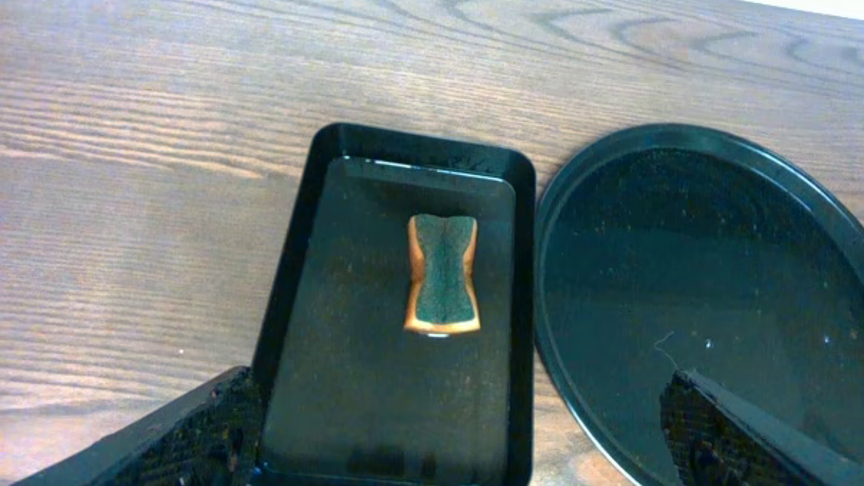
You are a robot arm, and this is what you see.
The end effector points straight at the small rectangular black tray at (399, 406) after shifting 4.5 centimeters left and 18.9 centimeters down.
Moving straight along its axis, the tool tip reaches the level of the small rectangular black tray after 17.3 centimeters.
